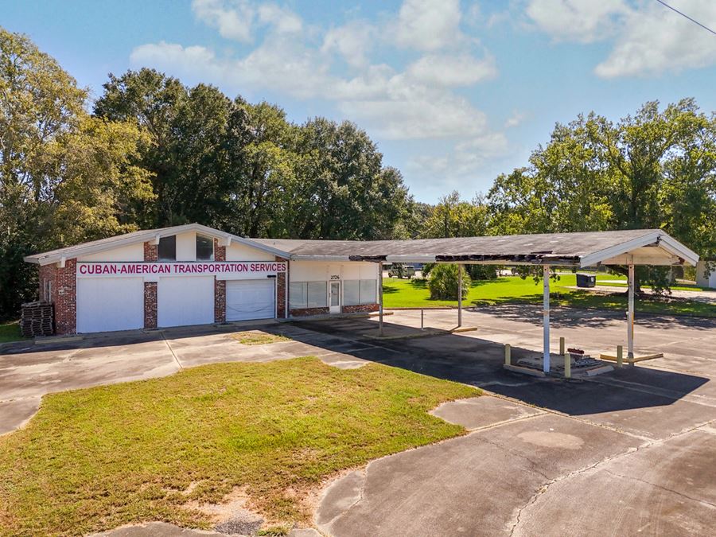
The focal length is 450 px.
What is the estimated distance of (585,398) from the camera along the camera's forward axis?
34.7 ft

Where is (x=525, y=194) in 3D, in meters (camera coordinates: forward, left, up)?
(41.06, -15.24, 6.73)

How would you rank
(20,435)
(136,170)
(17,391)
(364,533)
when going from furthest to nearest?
1. (136,170)
2. (17,391)
3. (20,435)
4. (364,533)

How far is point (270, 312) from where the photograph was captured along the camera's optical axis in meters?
23.7

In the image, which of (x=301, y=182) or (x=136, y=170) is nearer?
(x=136, y=170)

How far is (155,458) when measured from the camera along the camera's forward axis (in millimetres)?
7000

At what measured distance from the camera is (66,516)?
544 cm

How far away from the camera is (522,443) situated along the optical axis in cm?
790

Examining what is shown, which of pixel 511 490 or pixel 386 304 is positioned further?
pixel 386 304

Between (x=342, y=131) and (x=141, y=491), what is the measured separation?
4052 centimetres

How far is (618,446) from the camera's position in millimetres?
7793

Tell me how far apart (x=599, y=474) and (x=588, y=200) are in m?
31.7

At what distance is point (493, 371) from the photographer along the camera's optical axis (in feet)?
43.0

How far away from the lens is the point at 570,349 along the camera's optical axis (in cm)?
1441

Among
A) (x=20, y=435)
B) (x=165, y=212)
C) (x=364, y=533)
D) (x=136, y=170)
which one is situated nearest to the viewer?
(x=364, y=533)

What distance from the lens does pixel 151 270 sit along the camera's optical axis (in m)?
20.0

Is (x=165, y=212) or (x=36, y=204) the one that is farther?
(x=165, y=212)

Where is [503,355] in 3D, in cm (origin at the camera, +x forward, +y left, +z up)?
(1538, -495, -295)

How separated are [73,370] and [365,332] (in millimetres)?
10879

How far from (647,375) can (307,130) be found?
1595 inches

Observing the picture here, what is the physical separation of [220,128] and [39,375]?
32.6 metres

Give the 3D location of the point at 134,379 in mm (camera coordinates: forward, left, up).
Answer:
(11836, 5853, -2921)

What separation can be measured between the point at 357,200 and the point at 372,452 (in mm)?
35322
